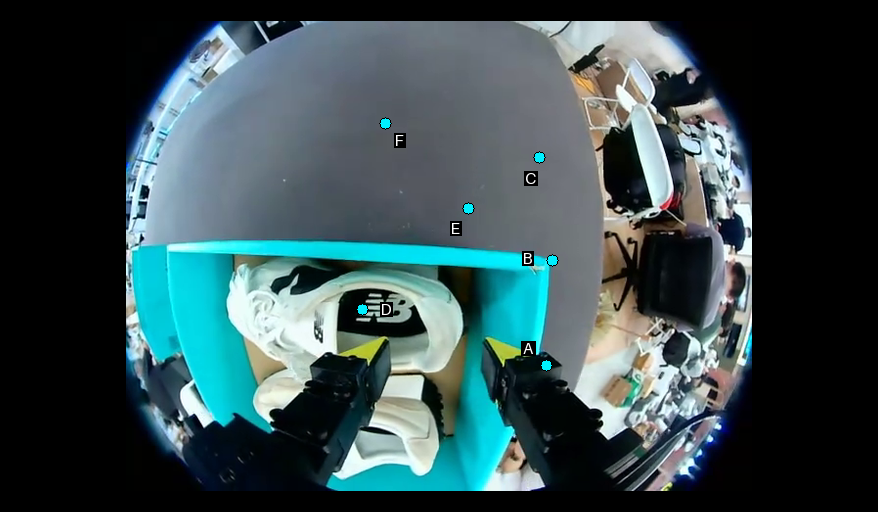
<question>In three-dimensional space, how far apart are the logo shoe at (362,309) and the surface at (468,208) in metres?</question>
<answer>0.163</answer>
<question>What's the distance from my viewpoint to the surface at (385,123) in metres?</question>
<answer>0.223</answer>
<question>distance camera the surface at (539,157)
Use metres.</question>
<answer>0.245</answer>
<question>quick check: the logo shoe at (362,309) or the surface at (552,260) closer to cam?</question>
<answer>logo shoe at (362,309)</answer>
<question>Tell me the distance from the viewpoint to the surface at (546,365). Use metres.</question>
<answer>0.070</answer>
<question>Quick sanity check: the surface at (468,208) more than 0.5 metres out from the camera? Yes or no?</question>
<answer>No.</answer>
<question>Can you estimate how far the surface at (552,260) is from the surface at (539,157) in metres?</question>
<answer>0.148</answer>
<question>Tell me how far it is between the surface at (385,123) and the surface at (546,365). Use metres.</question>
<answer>0.294</answer>
